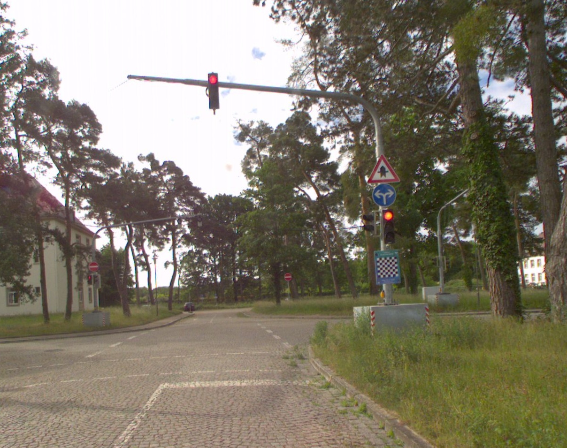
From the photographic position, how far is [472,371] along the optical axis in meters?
6.79

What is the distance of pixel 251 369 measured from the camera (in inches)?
362

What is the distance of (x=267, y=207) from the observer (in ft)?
141

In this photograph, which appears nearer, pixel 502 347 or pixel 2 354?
pixel 502 347

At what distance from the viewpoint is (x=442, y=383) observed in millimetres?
5860

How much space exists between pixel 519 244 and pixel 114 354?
11.8 meters

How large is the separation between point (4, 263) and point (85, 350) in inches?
404

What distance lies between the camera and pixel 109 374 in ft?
30.3

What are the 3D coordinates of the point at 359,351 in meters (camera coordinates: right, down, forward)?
(1.38, 2.36, 8.49)

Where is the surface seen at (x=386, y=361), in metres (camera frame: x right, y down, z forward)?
(1.63, 2.21, 7.42)

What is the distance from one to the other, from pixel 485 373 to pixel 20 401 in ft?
23.6

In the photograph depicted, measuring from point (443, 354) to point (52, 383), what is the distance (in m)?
7.48

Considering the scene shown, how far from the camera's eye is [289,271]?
1655 inches

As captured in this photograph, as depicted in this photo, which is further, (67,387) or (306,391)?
(67,387)

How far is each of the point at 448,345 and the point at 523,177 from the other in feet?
38.7

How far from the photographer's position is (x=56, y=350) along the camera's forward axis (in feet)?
49.4

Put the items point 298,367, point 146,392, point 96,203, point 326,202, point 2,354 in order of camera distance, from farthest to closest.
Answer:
point 326,202
point 96,203
point 2,354
point 298,367
point 146,392

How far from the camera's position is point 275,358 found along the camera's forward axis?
1113cm

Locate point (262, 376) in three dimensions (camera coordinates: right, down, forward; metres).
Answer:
(-0.43, 2.90, 8.53)

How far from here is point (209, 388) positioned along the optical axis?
719cm

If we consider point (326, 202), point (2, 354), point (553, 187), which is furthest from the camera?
point (326, 202)

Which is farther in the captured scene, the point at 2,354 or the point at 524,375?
the point at 2,354

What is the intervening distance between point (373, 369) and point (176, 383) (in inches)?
136
